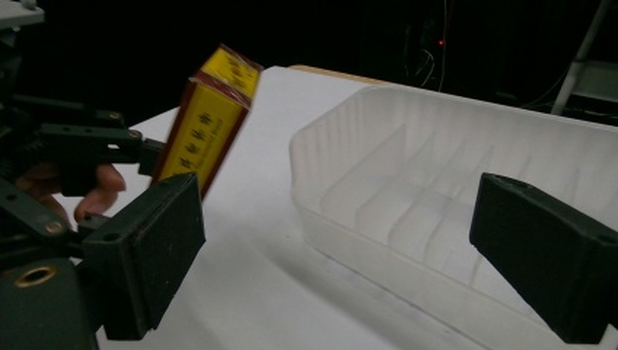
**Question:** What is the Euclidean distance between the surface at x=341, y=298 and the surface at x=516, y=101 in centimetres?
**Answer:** 193.5

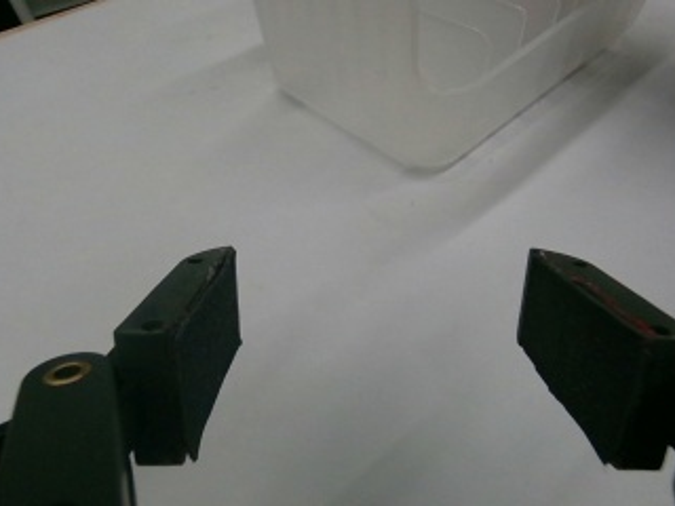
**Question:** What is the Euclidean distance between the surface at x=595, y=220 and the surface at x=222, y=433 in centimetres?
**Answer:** 17.9

